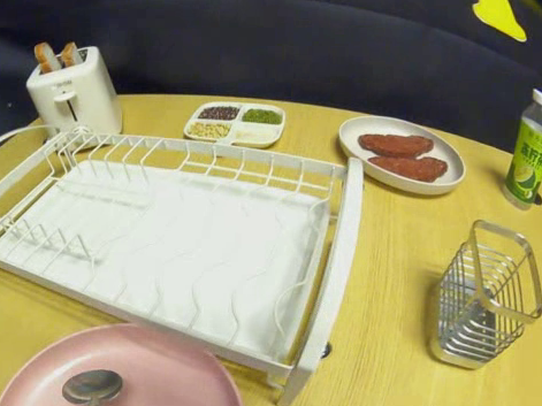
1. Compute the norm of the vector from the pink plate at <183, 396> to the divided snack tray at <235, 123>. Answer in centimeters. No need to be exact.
49 cm
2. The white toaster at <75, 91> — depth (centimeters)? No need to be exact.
49 cm
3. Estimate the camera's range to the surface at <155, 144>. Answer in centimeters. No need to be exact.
45 cm
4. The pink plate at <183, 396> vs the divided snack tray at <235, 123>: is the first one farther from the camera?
No
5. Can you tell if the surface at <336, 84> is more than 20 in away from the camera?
Yes
